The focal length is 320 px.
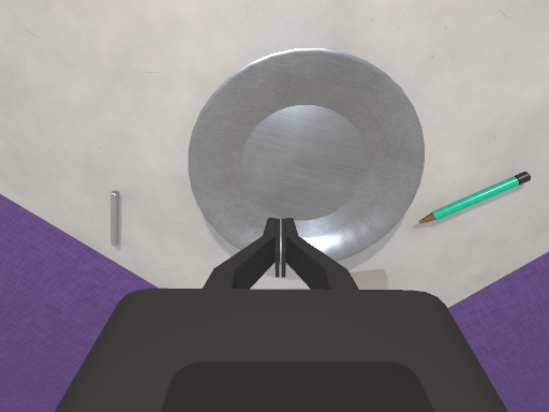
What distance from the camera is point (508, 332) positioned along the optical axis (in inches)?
14.43

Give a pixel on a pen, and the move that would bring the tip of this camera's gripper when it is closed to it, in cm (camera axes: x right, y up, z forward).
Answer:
(477, 197), offset (16.9, 2.0, 9.9)

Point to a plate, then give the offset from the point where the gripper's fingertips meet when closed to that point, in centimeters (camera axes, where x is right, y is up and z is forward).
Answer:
(307, 151), offset (2.3, 5.7, 8.5)

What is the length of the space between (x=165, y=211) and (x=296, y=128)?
14.2 cm

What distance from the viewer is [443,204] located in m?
0.28

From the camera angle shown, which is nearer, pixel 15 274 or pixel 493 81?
pixel 493 81

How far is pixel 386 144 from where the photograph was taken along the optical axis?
0.24 meters

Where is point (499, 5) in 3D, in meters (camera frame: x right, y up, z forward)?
(0.146, 0.130, 0.206)

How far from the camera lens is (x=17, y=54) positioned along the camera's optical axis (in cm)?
22.7

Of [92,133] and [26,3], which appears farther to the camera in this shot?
[92,133]

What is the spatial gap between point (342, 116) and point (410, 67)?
0.06m

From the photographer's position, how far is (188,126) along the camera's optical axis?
0.25 metres

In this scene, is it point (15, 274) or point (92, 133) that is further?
point (15, 274)

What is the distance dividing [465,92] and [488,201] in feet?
0.34

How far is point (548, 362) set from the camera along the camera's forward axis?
0.39 metres

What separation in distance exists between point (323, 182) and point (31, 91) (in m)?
0.24

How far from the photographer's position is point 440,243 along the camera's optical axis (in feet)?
1.00

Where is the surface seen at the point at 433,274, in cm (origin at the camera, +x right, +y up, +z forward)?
(16.2, -6.9, 32.4)

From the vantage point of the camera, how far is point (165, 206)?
289 millimetres
